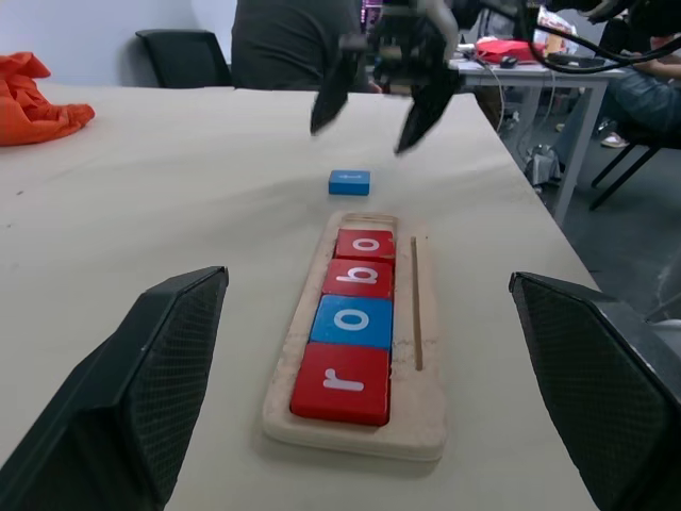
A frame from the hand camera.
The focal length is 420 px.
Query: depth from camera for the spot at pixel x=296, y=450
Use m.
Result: Around 0.139 m.
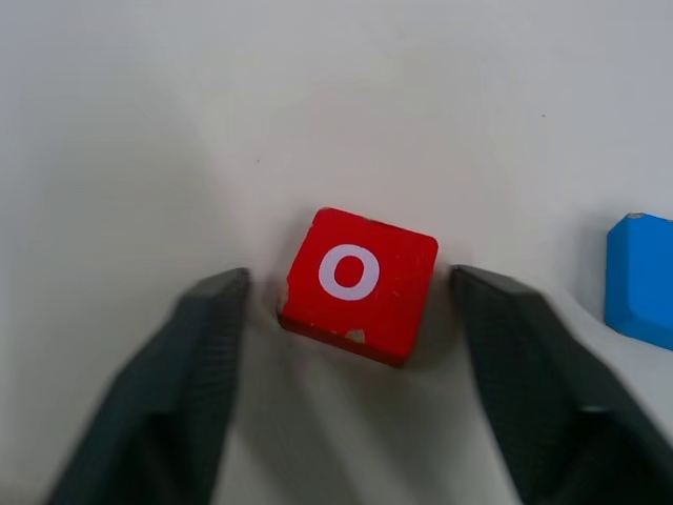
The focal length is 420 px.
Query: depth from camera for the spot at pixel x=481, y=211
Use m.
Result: Around 0.114 m.
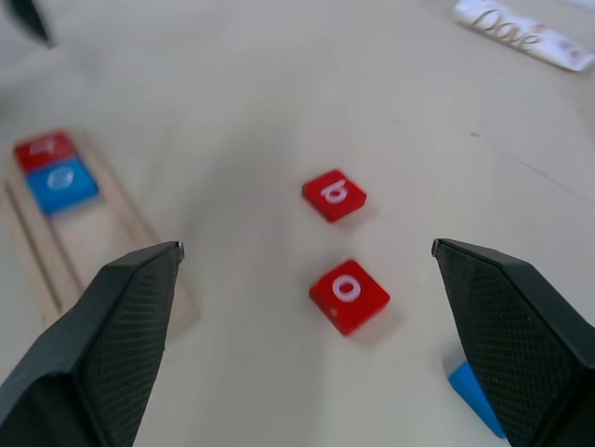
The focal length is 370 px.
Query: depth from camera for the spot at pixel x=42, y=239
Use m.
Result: Around 0.196 m.
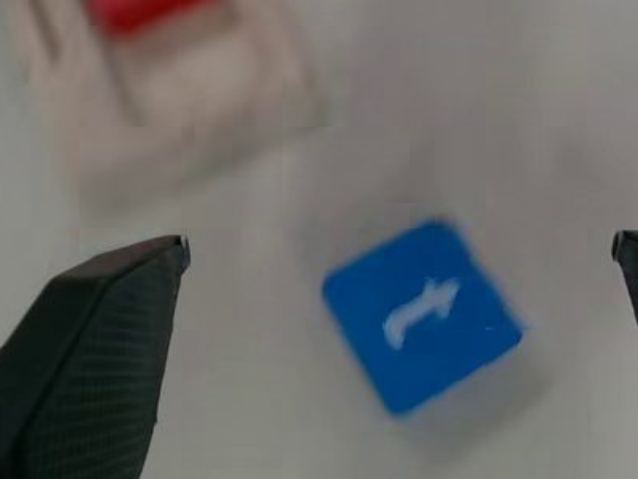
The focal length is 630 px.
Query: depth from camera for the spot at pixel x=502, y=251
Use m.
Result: Around 0.137 m.
